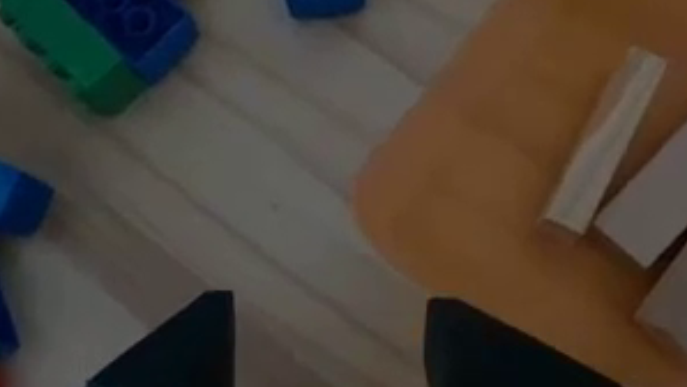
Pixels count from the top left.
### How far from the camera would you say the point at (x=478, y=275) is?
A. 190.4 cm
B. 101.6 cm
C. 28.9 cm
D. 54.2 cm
C

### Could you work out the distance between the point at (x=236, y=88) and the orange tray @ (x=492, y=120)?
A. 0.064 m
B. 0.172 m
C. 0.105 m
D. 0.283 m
C

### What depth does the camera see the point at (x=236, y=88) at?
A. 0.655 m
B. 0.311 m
B

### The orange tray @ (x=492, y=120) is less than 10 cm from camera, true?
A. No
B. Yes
A

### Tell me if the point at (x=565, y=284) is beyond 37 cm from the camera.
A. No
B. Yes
A

